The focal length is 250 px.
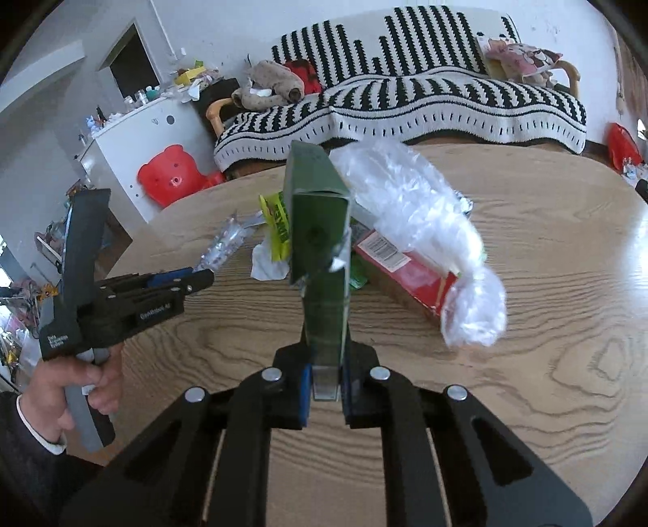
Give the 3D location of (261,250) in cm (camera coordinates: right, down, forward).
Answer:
(-6.5, -1.5, 24.9)

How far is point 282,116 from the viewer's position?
2.811 ft

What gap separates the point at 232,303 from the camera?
249mm

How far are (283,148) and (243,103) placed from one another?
43.3cm

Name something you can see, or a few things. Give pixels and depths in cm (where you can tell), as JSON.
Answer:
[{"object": "grey-green carton", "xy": [320, 227], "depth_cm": 5.5}, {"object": "clear plastic bag", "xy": [421, 219]}, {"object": "red box", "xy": [401, 267]}]

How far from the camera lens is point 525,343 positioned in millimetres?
131

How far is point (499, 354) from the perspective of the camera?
13.5cm

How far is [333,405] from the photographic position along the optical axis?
0.496 feet

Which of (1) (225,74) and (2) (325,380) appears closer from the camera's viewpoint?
(2) (325,380)

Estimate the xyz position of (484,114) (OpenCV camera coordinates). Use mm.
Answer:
(536, -504, 587)

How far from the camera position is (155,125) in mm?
1042

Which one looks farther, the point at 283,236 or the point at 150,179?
the point at 150,179

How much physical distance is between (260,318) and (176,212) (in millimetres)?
464

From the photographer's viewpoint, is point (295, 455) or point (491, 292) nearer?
point (491, 292)

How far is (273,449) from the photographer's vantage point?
137mm

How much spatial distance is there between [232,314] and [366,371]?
0.19 m

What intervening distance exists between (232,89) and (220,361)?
1729 millimetres

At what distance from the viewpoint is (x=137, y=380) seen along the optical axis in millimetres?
208
